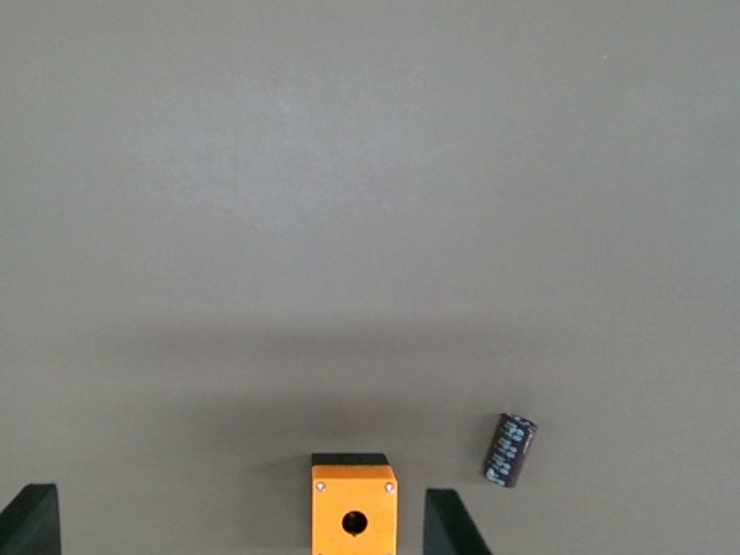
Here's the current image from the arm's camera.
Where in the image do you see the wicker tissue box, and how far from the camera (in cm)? Can't see any wicker tissue box.
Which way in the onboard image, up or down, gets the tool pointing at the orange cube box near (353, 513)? Down.
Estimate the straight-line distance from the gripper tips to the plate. Plate not found.
